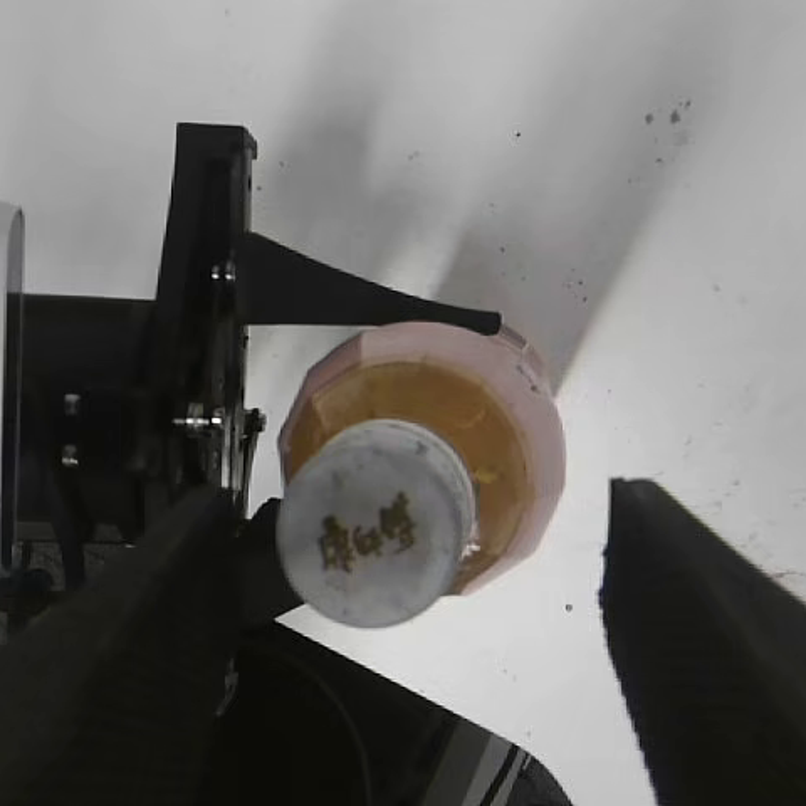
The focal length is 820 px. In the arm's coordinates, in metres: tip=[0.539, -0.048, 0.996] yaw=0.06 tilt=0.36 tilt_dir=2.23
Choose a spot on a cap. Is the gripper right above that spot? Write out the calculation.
Cap: at (378, 523)
Where the gripper would land: (422, 544)
Gap right in the image ≈ -0.007 m
Gap up in the image ≈ 0.002 m
Image right, in the arm's axes = (cos(yaw), sin(yaw)) = (cos(0.06), sin(0.06)) = (0.998, 0.060)
Image up, in the arm's axes = (-sin(yaw), cos(yaw)) = (-0.060, 0.998)
Move = gap right · image right + gap up · image up = -0.007 · (0.998, 0.060) + 0.002 · (-0.060, 0.998) = (-0.007, 0.002) m
Goal = tip + move = (0.539, -0.048) + (-0.007, 0.002) = (0.532, -0.046) m
Distance to move = √((-0.007)² + 0.002²) = 0.007 m
Lined up (within 0.02 m)? 0.007 < 0.02, so yes
